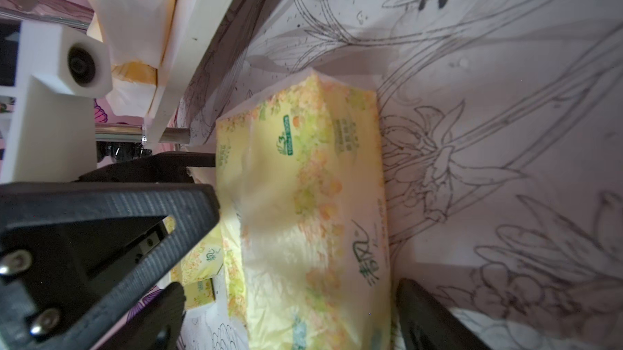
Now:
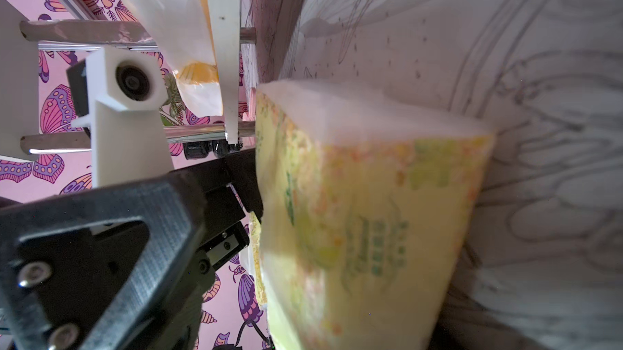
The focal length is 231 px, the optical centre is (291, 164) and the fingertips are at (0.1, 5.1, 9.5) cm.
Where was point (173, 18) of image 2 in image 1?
[133, 21]
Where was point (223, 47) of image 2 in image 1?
[185, 59]
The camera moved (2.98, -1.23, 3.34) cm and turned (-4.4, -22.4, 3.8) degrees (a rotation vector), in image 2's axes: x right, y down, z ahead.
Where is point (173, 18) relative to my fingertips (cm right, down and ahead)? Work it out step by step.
In image 1: (133, 21)
Lens distortion: small
Without the rotation = (133, 21) rotated by (4.4, 22.4, -3.8) degrees = (230, 29)
Disparity in x = 230 − 173 = 57 px
Pixels from centre = 230 − 291 = -61 px
Depth = (focal length × move right − pixels from centre × move ahead) / disparity = (231 × 2.98 − (-61) × 3.34) / 57 = (688.38 − (-203.74)) / 57 = 892.12 / 57 = 15.7 cm
Right of the camera ≈ -8.1 cm
Down from the camera ≈ -9.3 cm
Offset = (right, down, depth) − fingertips = (-8.1, -9.3, 15.7) − (0.1, 5.1, 9.5) = (-8.2, -14.4, 6.2) cm
Would the fingertips close on that exact spot? no
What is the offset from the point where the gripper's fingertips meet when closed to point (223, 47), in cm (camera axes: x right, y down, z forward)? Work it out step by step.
In image 1: (185, 59)
Lens distortion: small
Without the rotation = (185, 59) rotated by (4.4, 22.4, -3.8) degrees = (273, 52)
Disparity in x = 273 − 223 = 50 px
Pixels from centre = 273 − 291 = -18 px
Depth = (focal length × move right − pixels from centre × move ahead) / disparity = (231 × 2.98 − (-18) × 3.34) / 50 = (688.38 − (-60.12)) / 50 = 748.5 / 50 = 15.0 cm
Right of the camera ≈ -4.4 cm
Down from the camera ≈ -7.1 cm
Offset = (right, down, depth) − fingertips = (-4.4, -7.1, 15.0) − (0.1, 5.1, 9.5) = (-4.5, -12.2, 5.5) cm
Would the fingertips close on that exact spot? no
